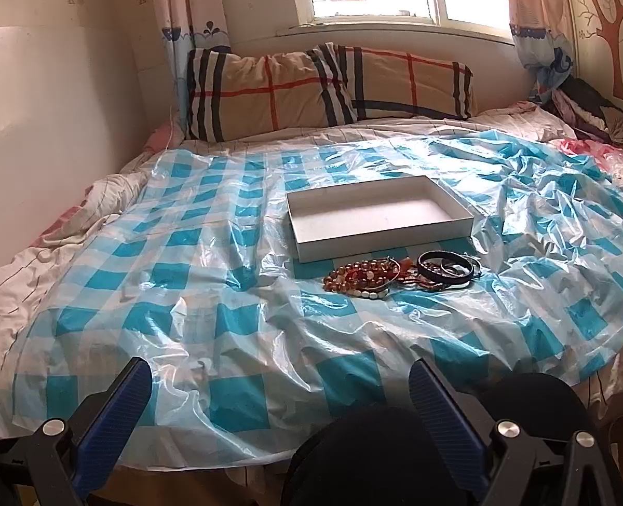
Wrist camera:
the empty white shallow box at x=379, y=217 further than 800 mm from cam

no

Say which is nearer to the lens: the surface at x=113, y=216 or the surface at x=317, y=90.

surface at x=113, y=216

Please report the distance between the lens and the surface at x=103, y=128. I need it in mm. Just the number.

930

